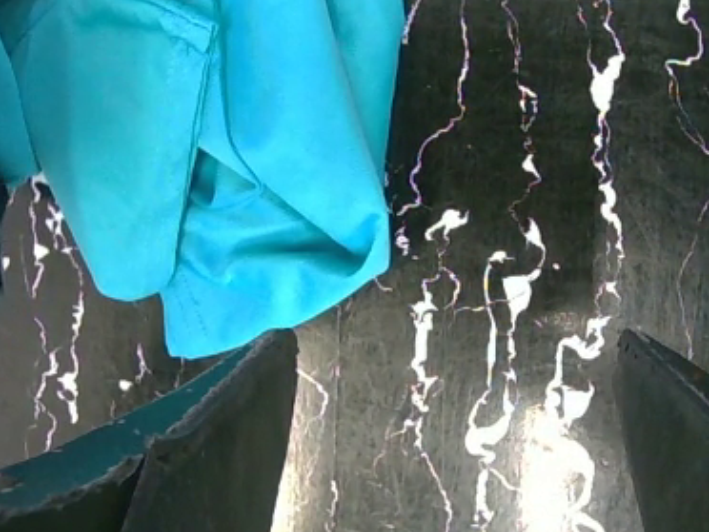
1. Find the shirt. Give the pixel, then the depth in cm.
130,54, 32.6 centimetres
